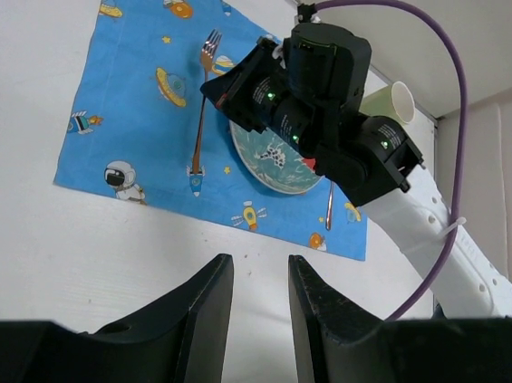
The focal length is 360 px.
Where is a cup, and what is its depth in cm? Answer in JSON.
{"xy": [391, 101], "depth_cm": 64.5}
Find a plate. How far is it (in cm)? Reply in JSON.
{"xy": [268, 157], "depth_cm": 57.3}
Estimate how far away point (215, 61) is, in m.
0.53
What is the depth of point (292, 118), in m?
0.36
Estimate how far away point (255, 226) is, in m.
0.55
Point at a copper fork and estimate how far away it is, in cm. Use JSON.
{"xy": [212, 43], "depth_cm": 52.3}
